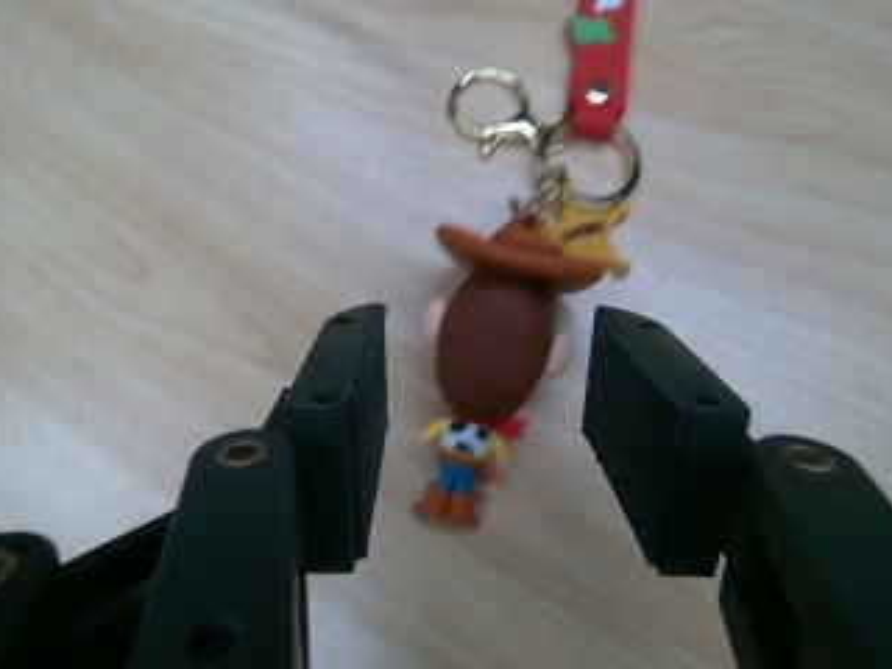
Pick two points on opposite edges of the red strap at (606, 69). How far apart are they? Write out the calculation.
Physical size ≈ 1.8 cm
Edges: (568, 66), (629, 72)
Size in the image = √((629 - 568)² + (72 - 66)²) = 61 px
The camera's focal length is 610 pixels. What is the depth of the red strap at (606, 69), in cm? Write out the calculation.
Depth = focal length × physical size / size in the image = 610 × 1.8 / 61 = 18.0 cm
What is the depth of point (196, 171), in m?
0.173
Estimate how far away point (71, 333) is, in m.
0.161
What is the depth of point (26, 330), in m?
0.161
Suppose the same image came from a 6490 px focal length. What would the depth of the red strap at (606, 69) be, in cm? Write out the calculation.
Depth = focal length × physical size / size in the image = 6490 × 1.8 / 61 = 191.5 cm
